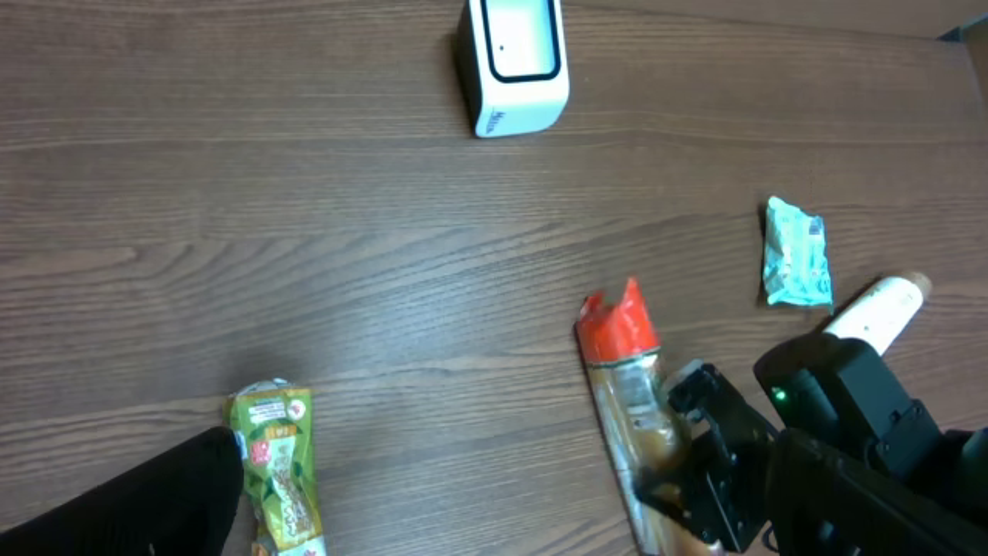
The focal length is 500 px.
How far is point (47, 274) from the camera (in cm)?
37.1
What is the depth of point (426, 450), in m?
0.427
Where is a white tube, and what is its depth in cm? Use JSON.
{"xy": [876, 317], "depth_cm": 56.9}
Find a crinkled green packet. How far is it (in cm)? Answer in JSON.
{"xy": [797, 267], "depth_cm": 56.2}
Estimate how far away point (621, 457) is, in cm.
46.2
